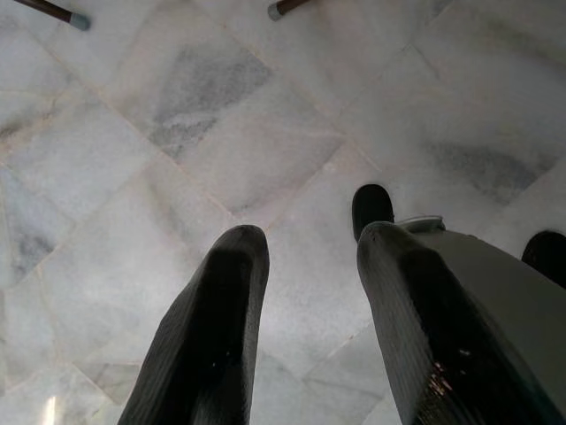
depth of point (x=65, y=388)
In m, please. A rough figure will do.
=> 0.75m.
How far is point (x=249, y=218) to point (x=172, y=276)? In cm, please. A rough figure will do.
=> 19cm.
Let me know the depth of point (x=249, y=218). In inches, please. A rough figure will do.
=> 27in.
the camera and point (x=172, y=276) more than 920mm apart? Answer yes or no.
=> No.
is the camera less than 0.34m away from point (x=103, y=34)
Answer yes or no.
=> No.
